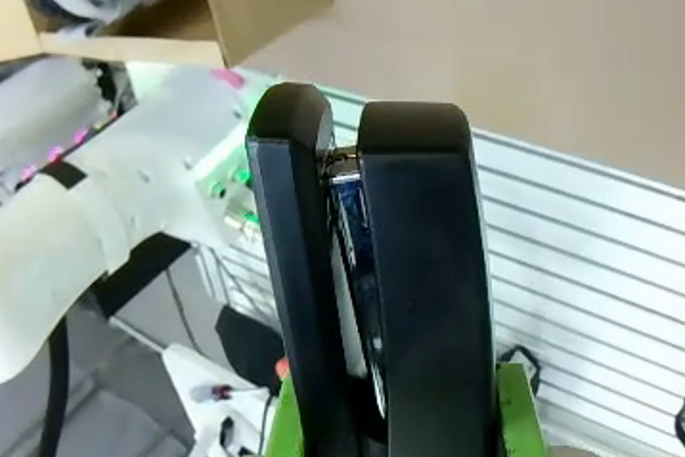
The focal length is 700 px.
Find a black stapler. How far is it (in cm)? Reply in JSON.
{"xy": [393, 358], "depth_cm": 11.9}
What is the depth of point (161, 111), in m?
0.66
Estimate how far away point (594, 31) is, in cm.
29.5
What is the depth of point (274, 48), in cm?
41.9
